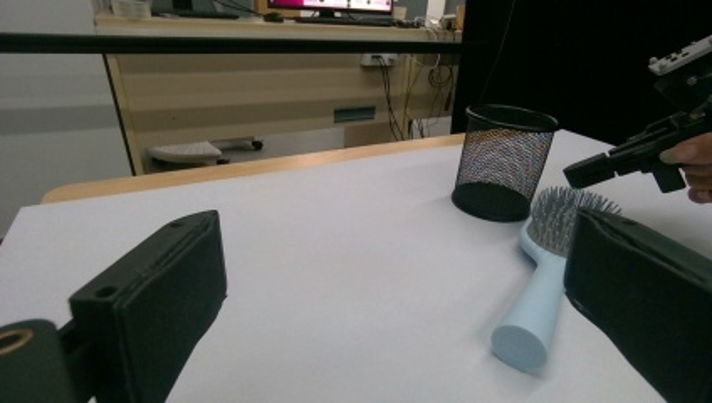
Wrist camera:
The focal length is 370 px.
[INFO] estimated depth of the point at 198,93: 130.8 cm
[INFO] the brush handle at pixel 531,313 depth from viewpoint: 21.4 cm
[INFO] distant one of the point at 563,183, the point at 667,59: the point at 563,183
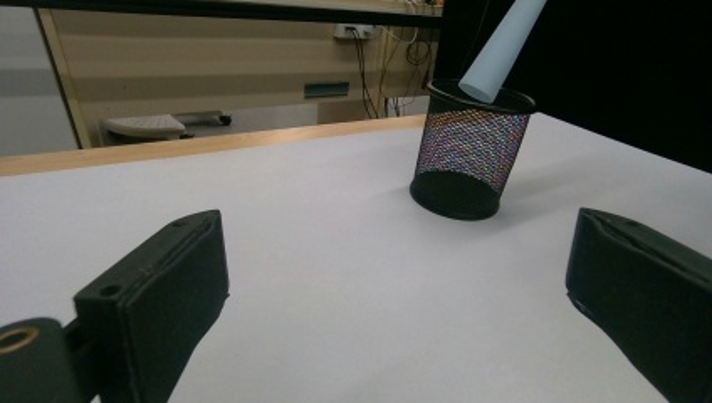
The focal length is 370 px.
[INFO] estimated depth of the cup at pixel 471,155: 28.6 cm
[INFO] the point at 204,220 depth from viewpoint: 8.5 cm
[INFO] distant one of the point at 531,108, the point at 64,289: the point at 531,108
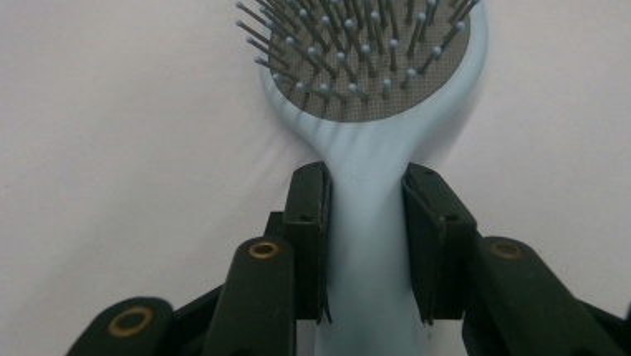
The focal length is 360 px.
[INFO] estimated depth of the point at 350,346: 7.3 cm
[INFO] the point at 577,106 depth from viewpoint: 11.9 cm
[INFO] distant one of the point at 630,282, the point at 192,86: the point at 192,86
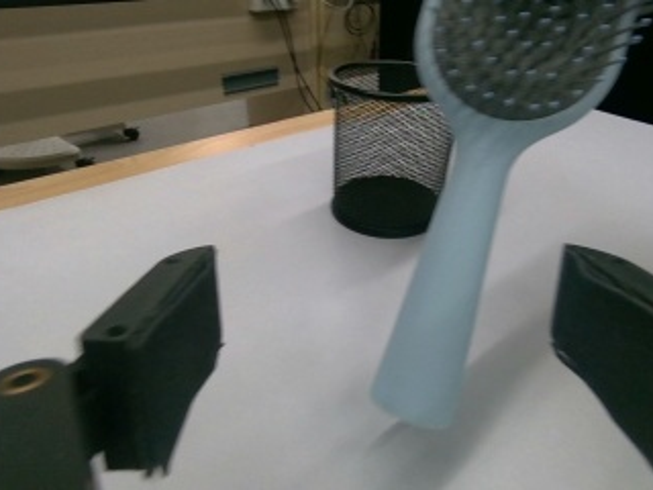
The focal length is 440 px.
[INFO] estimated depth of the point at 517,358: 21.6 cm
[INFO] the point at 423,409 depth from viewpoint: 14.7 cm
[INFO] distant one of the point at 349,172, the point at 180,121: the point at 180,121
